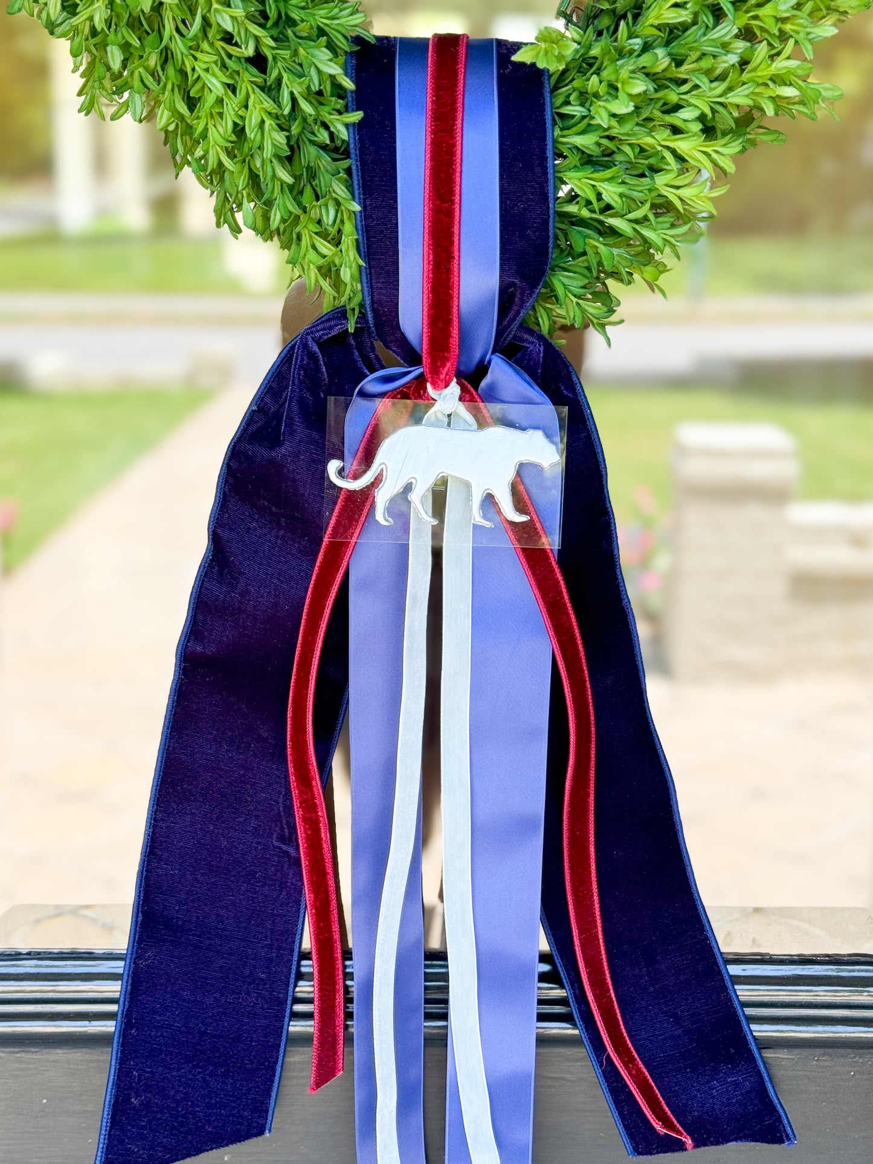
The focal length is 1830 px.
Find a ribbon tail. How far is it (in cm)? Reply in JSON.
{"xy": [577, 804], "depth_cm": 93.7}
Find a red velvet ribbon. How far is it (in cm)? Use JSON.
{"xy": [540, 589], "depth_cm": 89.6}
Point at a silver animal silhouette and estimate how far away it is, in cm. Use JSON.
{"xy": [450, 460], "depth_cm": 85.4}
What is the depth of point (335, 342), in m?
0.90
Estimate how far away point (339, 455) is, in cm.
88.2
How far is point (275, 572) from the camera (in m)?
0.92
